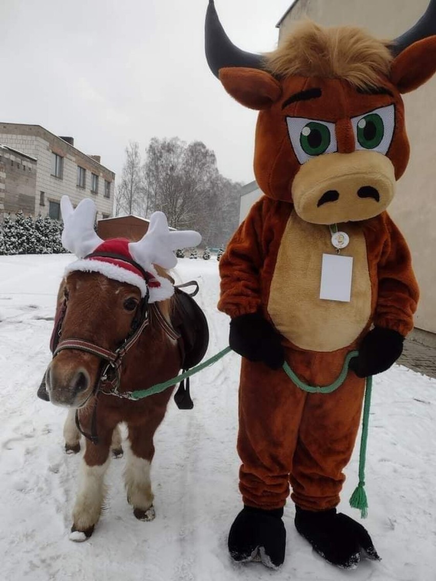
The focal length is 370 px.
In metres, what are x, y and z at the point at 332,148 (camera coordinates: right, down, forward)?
(0.47, -0.59, 1.51)

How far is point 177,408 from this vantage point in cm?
344

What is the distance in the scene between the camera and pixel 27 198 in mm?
21938

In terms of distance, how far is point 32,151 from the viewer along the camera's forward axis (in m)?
23.3

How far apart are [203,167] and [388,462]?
3817 cm

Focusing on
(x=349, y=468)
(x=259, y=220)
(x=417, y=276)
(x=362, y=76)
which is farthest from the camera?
(x=417, y=276)

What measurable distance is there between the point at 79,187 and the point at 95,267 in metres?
29.8

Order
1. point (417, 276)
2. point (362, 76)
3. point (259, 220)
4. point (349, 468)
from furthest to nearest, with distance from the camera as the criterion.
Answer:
1. point (417, 276)
2. point (349, 468)
3. point (259, 220)
4. point (362, 76)

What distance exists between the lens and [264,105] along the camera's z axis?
160 cm

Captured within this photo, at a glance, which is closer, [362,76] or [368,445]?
[362,76]

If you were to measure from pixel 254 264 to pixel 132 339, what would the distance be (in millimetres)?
682

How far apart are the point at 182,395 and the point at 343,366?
3.52 ft

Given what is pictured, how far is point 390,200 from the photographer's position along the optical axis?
150 centimetres

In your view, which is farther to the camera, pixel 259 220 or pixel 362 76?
pixel 259 220

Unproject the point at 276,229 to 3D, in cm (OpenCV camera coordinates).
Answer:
(27, -29, 173)

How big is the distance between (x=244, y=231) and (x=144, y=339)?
741 millimetres

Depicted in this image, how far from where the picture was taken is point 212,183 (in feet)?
127

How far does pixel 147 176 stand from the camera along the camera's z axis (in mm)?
38094

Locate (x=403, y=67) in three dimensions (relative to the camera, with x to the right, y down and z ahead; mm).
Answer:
(770, -927, 1518)

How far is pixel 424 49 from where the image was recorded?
4.81 feet

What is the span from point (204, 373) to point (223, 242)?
5204cm

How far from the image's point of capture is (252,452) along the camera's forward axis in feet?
6.15
